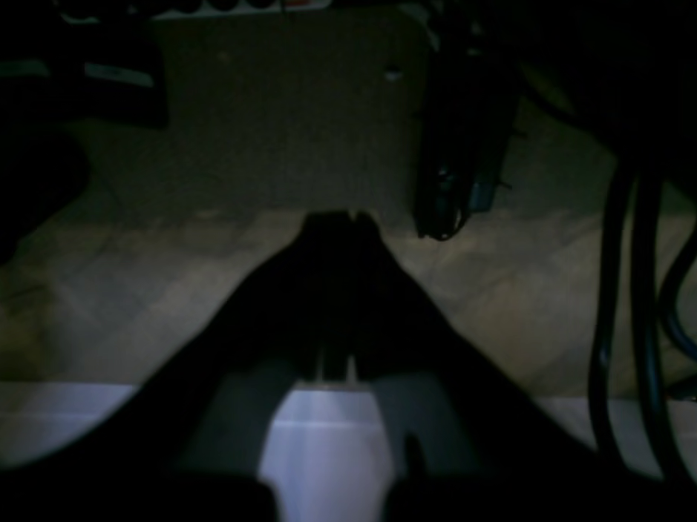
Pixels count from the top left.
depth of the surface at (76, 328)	96.0 cm
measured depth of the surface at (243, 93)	59.9 cm
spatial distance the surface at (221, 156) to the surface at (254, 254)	21.3 cm
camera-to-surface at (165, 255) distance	80.7 cm
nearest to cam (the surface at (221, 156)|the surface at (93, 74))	the surface at (93, 74)
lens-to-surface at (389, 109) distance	61.3 cm
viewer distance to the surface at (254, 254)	80.0 cm
